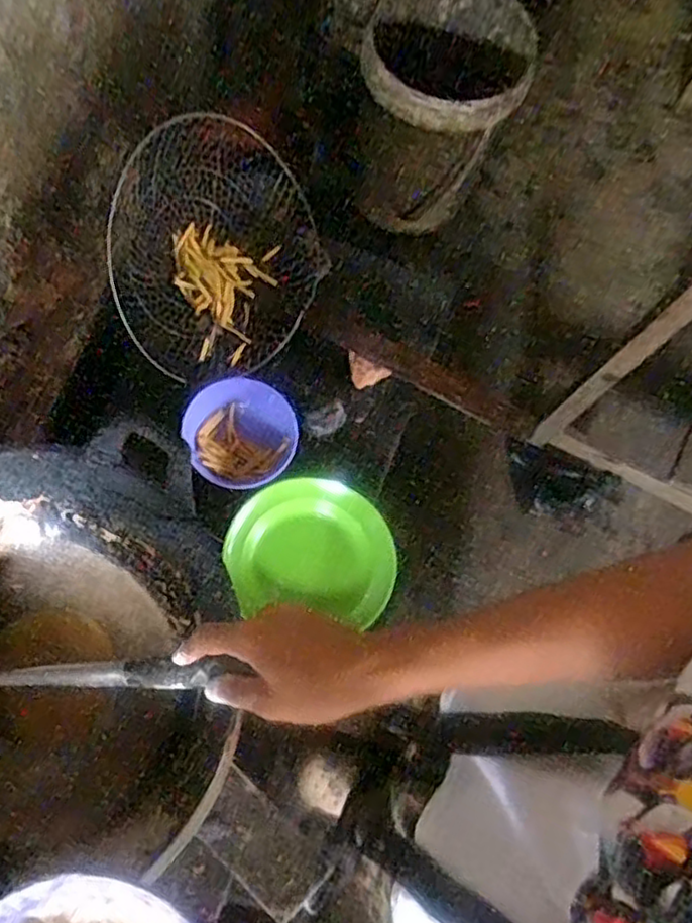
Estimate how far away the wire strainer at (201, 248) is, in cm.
95.3
